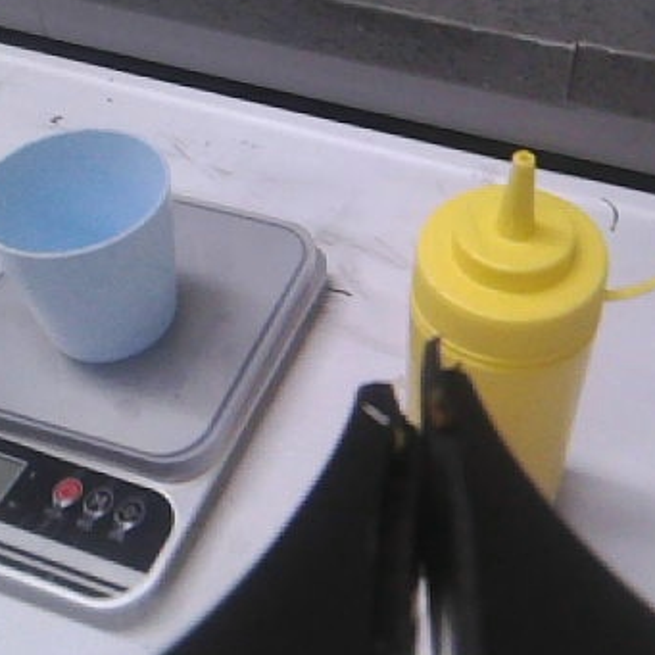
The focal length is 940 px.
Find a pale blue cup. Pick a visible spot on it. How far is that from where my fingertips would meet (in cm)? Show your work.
Where the fingertips would meet: at (424, 452), depth ≈ 11.7 cm
Pale blue cup: at (73, 210), depth ≈ 40.2 cm
Ahead = object depth − fingertip depth = 40.2 − 11.7 = 28.5 cm
Right of the fingertips ≈ -14.1 cm
Down from the fingertips ≈ -2.5 cm
Distance = √(ahead² + right² + down²) = √(28.5² + (-14.1)² + (-2.5)²) = 31.9 cm
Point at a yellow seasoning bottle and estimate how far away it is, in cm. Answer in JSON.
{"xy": [509, 262], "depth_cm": 28.6}
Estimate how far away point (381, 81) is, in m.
0.575
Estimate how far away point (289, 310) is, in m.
0.441
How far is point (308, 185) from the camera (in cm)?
55.9
